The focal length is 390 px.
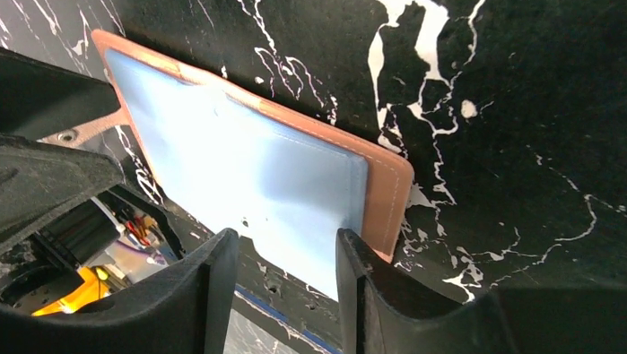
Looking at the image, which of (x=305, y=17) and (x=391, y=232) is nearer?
(x=305, y=17)

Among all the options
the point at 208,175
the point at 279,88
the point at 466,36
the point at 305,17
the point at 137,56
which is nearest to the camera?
the point at 466,36

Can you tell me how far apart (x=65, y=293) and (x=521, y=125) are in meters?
0.380

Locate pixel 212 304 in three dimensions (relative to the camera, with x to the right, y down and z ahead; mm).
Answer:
(-28, 35, 106)

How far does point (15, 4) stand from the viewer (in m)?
0.227

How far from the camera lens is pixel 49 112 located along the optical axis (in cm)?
19.1

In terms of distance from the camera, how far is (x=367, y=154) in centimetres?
12.4

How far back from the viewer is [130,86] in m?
0.186

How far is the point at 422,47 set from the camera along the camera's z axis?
9.4 centimetres

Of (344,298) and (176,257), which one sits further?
(176,257)

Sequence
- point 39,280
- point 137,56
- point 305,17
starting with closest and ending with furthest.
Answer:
1. point 305,17
2. point 137,56
3. point 39,280

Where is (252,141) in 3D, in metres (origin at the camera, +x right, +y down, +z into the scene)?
(-0.024, -0.014, 0.153)

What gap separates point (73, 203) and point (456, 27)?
0.492 ft

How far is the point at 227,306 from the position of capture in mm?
129

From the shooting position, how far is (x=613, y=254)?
0.318 ft

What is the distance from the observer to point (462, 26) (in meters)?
0.086

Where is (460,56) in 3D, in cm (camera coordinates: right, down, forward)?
(3.3, -2.8, 9.0)

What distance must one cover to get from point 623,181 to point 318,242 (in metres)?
0.109

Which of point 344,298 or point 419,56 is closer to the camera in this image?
point 419,56

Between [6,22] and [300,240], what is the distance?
25.1cm

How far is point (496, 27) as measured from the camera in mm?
82

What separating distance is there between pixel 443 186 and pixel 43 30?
0.799 feet

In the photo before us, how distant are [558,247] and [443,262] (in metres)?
0.040
